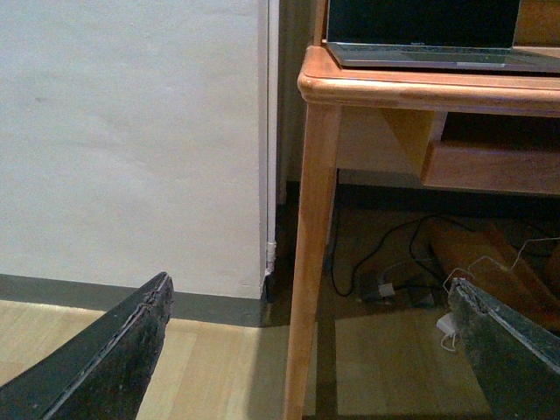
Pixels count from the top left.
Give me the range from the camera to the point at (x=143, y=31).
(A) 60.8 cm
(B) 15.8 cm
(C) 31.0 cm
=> (A)
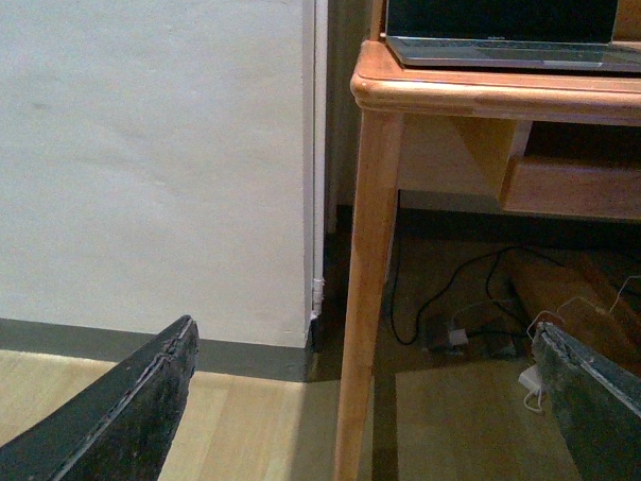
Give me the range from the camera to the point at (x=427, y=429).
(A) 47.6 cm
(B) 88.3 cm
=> (B)
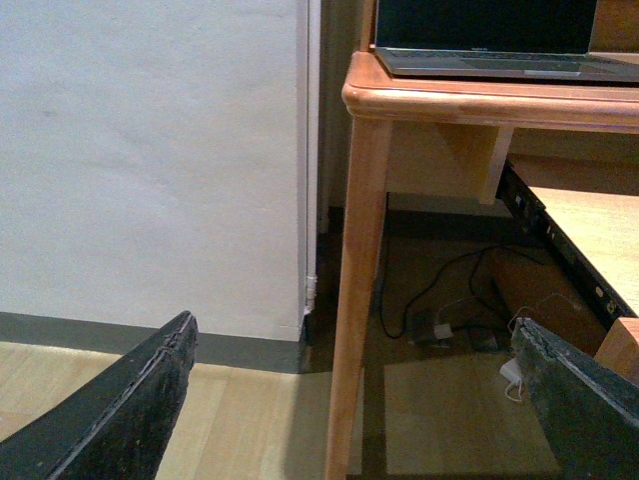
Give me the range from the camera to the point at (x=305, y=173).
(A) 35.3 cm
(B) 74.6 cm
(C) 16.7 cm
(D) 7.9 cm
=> (B)
